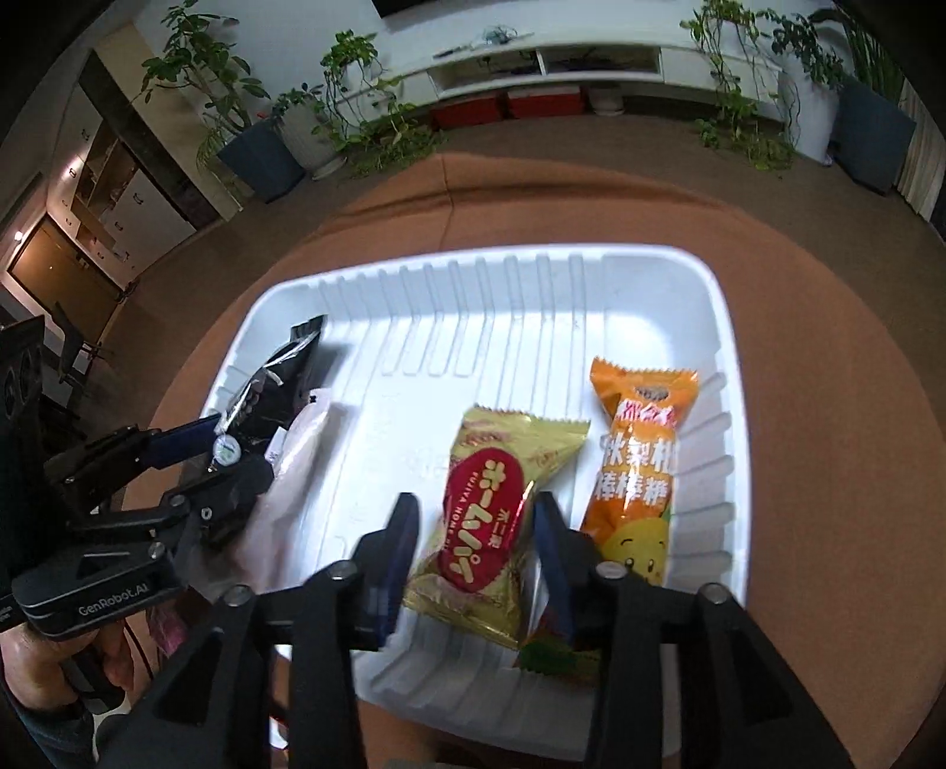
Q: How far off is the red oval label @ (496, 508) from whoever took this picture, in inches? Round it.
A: Approximately 5 in.
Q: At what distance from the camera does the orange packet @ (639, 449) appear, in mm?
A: 111 mm.
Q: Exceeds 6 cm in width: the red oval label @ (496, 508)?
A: No
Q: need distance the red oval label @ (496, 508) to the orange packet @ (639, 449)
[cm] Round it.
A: Approximately 5 cm.
